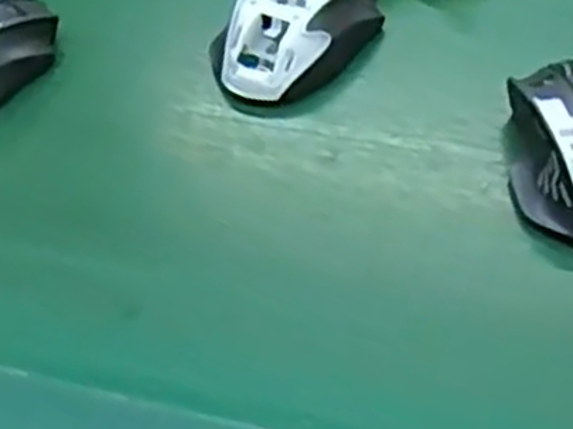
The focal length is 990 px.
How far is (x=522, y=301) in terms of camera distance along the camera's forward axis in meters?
0.474

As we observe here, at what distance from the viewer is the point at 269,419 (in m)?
0.467

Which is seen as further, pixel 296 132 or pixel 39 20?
pixel 39 20

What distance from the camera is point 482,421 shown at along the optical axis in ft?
1.528

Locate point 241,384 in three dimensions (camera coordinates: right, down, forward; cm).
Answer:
(-2.2, 8.2, 47.5)

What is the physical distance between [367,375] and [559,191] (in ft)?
0.410

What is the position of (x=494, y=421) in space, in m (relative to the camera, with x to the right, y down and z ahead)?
(0.099, 0.099, 0.467)

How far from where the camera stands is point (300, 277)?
1.583 feet

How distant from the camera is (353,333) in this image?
0.471 m

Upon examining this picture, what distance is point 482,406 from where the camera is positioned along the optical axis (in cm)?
46.7

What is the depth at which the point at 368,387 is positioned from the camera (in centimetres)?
46.7

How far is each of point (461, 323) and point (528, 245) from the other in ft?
0.164

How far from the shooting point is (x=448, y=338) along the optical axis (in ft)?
1.539

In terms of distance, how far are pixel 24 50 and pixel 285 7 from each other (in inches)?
5.98

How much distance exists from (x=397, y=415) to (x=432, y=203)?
104 mm

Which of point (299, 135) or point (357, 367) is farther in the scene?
point (299, 135)

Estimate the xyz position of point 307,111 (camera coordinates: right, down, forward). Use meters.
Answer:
(0.012, -0.057, 0.547)

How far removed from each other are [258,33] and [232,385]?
19.7 centimetres

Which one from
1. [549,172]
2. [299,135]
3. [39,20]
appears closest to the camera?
[549,172]

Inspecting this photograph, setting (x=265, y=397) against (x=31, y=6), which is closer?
(x=265, y=397)

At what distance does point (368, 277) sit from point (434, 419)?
74mm

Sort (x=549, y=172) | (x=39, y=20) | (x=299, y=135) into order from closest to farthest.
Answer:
(x=549, y=172) < (x=299, y=135) < (x=39, y=20)

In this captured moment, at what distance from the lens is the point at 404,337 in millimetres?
469
